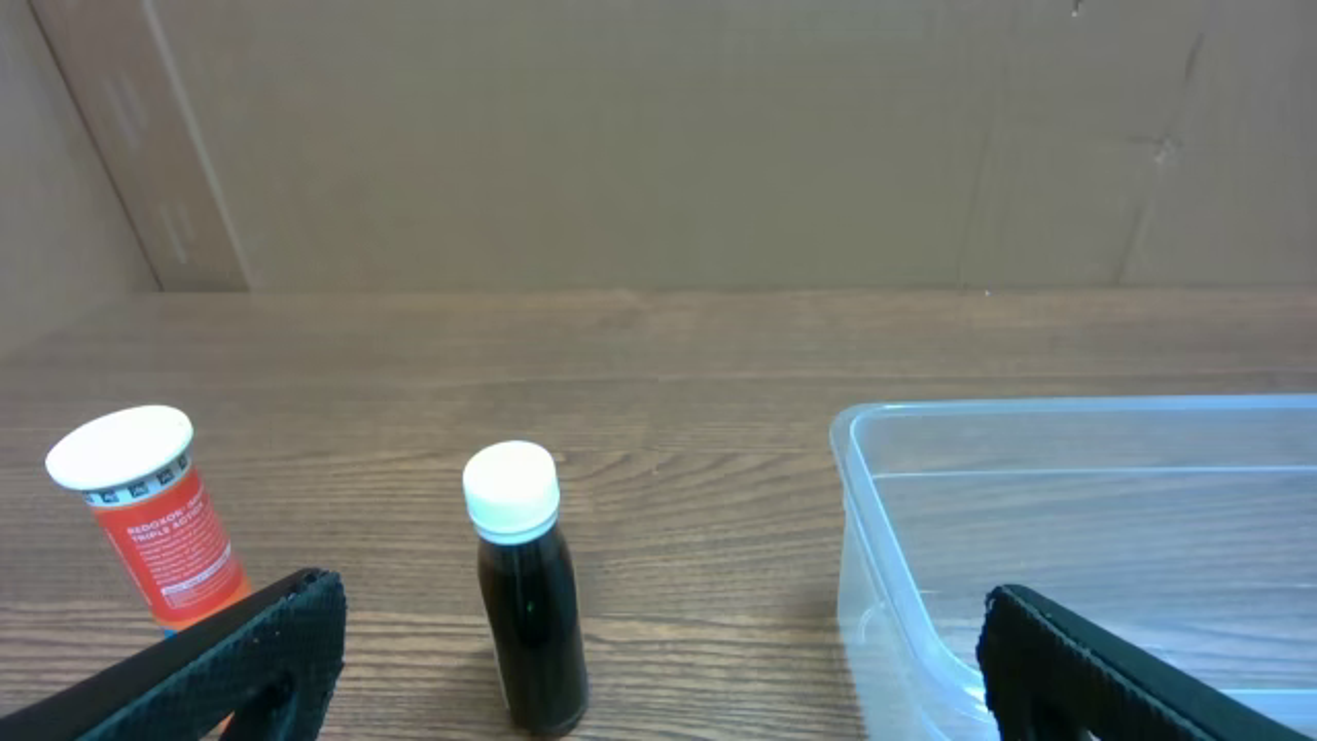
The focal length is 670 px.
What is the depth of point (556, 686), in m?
0.237
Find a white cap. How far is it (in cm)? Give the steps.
Position in the image: (509, 474)
Edge pixels: (466, 502), (557, 484)
Size in pixels = sqrt((557 - 466)^2 + (502 - 484)^2) = 93 px
Actual size ≈ 2.8 cm
Depth = focal length * actual size / size in pixels = 670 * 2.8 / 93 = 20.2 cm
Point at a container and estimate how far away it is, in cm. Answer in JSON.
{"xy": [1122, 503], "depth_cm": 27.4}
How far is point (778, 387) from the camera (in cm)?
46.7
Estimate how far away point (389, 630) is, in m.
0.296
